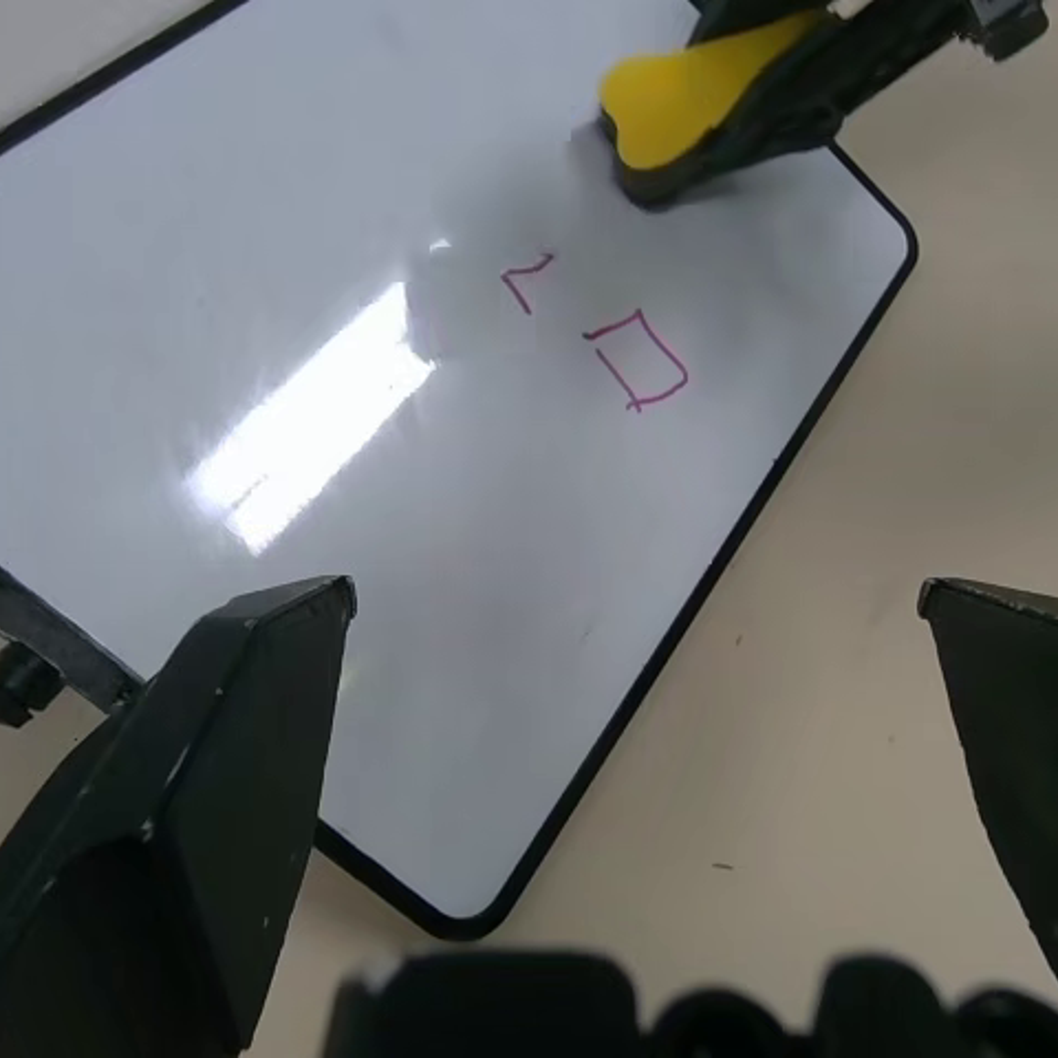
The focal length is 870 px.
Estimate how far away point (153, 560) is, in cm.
16.7
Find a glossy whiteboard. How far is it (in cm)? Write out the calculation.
Pixel: (318, 303)
Edge pixels: (105, 92), (698, 585)
Span in pixels = √((698 - 105)² + (585 - 92)²) = 771 px
True span ≈ 17.9 cm
Depth = focal length · true span / span in pixels = 870 · 17.9 / 771 = 20.2 cm
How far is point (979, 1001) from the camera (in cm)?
6.1
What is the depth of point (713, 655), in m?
0.24
